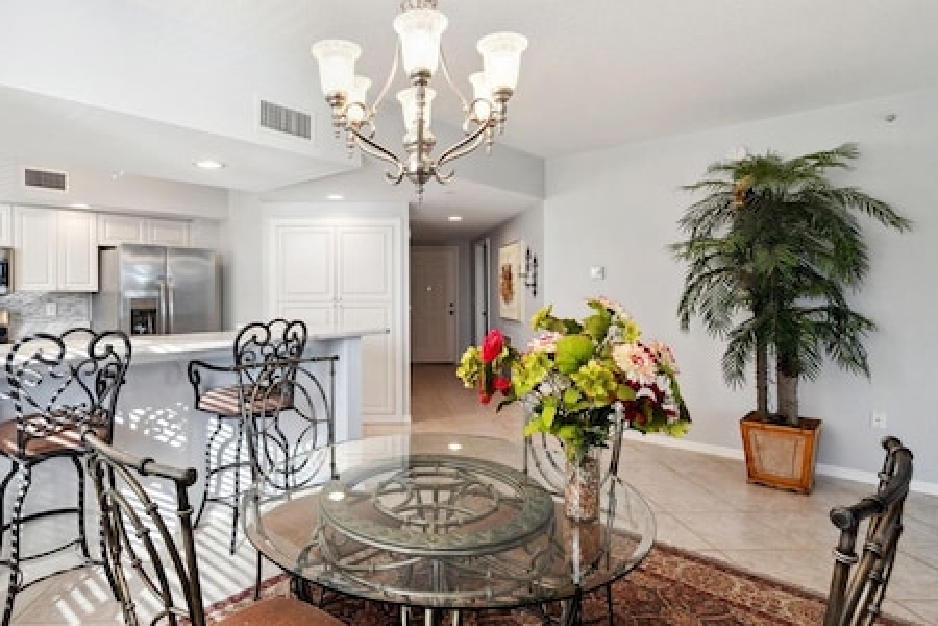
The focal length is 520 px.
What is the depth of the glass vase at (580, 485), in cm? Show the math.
Edge pixels: (591, 448), (589, 522)
Actual size ≈ 21.4 cm
Size in the image = sqrt((591 - 589)^2 + (522 - 448)^2) = 74 px
Distance from the camera = focal length * actual size / size in the image = 520 * 21.4 / 74 = 150.4 cm
